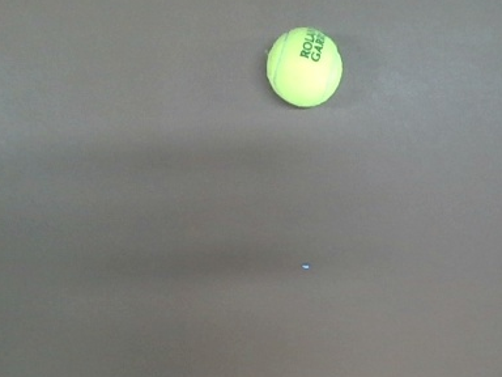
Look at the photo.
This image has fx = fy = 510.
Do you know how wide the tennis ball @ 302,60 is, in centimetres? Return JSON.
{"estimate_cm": 6.6}
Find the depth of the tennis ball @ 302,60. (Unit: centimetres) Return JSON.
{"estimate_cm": 43.1}
